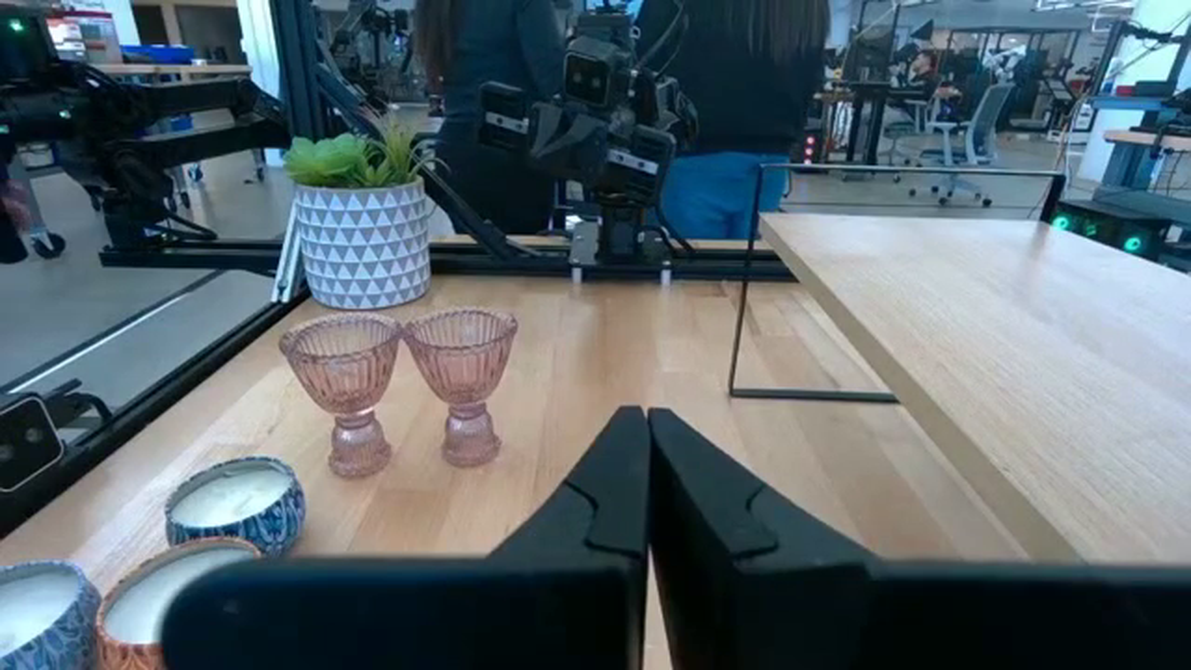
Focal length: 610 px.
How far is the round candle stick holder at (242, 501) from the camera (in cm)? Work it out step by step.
True span ~ 6.6 cm
Edge pixels: (169, 495), (304, 510)
Span in the image = sqrt((304 - 169)**2 + (510 - 495)**2) = 136 px
Distance from the camera = focal length * true span / span in the image = 610 * 6.6 / 136 = 29.6 cm
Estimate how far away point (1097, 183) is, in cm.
340.7
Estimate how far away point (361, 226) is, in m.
0.593
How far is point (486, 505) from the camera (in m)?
0.358
